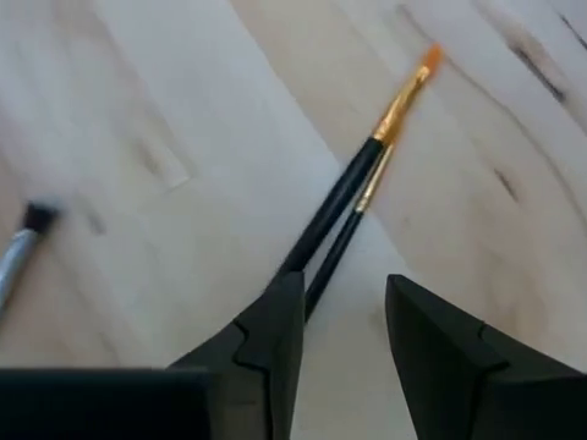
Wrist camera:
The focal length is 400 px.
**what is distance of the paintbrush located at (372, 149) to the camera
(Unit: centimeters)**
The paintbrush located at (372, 149) sits about 13.6cm away.

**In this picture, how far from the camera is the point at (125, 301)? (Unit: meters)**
About 0.133m.

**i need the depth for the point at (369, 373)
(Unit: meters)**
Roughly 0.126m from the viewpoint.

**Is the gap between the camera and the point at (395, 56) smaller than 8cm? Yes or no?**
no

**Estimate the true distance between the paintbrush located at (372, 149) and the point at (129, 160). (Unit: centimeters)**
My estimate is 8.5cm.

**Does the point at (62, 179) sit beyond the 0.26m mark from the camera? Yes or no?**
no

